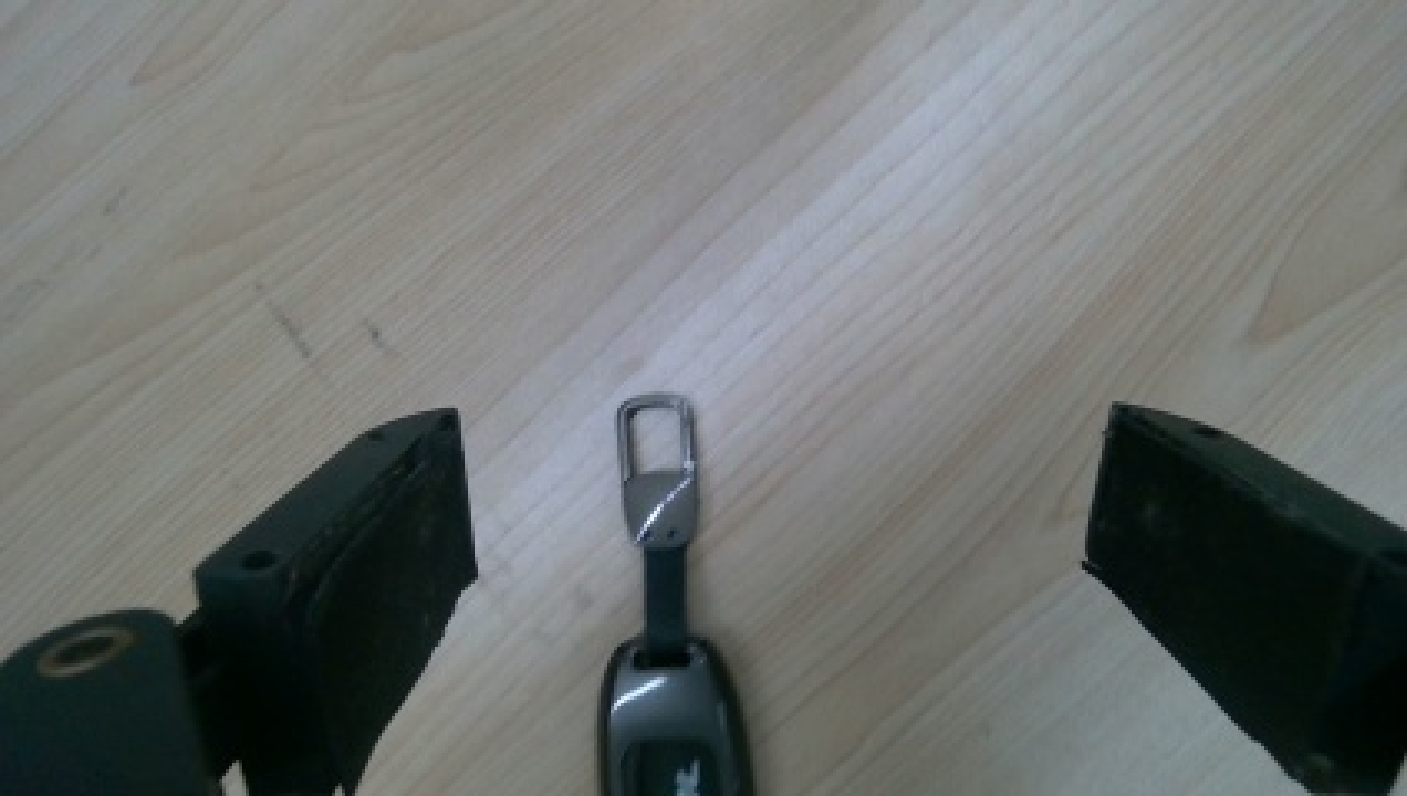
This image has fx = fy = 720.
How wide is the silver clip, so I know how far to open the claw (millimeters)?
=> approximately 22 millimetres
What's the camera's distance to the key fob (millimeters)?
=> approximately 185 millimetres
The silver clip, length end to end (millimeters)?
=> approximately 43 millimetres
